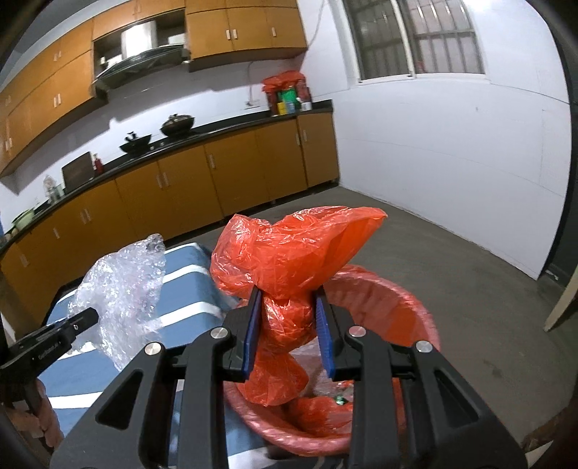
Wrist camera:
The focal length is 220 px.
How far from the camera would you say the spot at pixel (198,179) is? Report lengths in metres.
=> The camera is 1.57 metres from the spot at pixel (198,179).
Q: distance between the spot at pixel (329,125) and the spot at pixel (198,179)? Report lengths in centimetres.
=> Approximately 123 centimetres.
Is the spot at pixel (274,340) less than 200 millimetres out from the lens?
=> Yep.
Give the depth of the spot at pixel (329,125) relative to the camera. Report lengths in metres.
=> Roughly 1.84 metres from the viewpoint.
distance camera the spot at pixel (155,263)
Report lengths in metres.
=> About 0.15 metres from the camera.
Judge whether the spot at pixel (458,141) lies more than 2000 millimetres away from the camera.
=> Nope.
